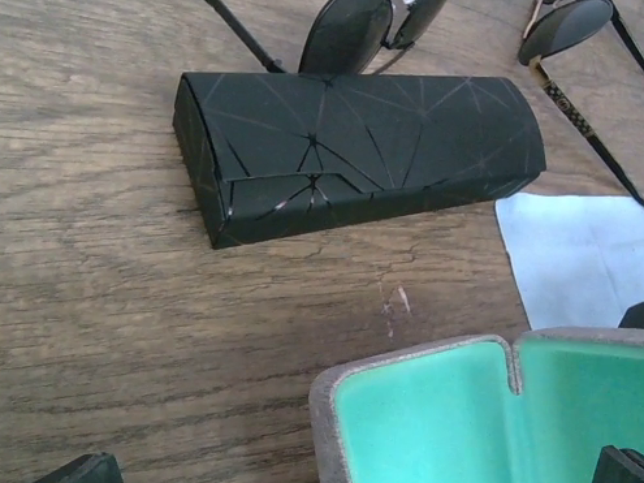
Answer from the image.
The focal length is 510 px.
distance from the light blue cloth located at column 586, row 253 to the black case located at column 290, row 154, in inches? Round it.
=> about 8 inches
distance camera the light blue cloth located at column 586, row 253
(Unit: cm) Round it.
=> about 29 centimeters
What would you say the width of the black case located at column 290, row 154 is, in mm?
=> about 57 millimeters
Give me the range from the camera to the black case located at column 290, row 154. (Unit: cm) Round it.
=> about 17 centimeters
